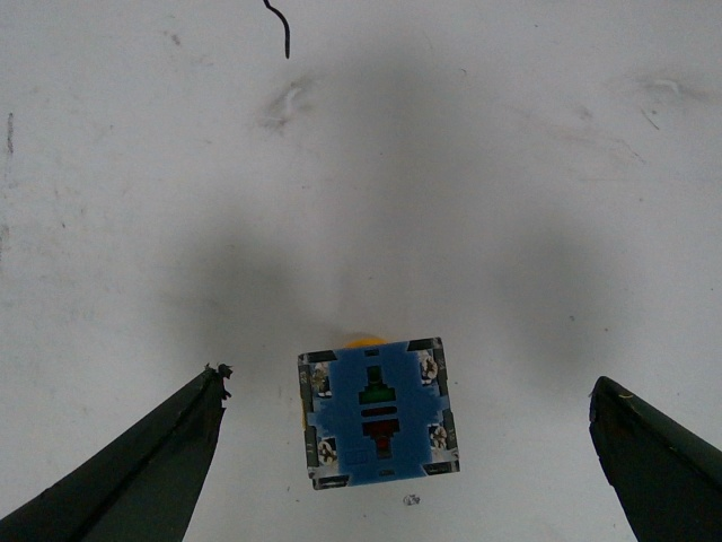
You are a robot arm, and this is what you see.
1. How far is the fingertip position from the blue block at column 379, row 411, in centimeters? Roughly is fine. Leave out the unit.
1
